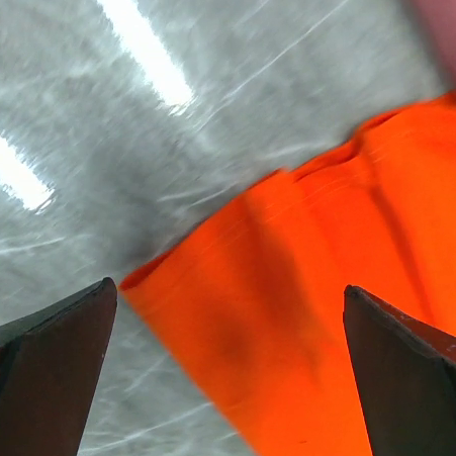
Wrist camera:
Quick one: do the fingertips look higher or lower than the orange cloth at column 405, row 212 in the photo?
lower
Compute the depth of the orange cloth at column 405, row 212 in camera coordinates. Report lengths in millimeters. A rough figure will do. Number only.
229
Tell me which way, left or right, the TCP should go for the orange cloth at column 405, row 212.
right
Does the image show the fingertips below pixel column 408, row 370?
no
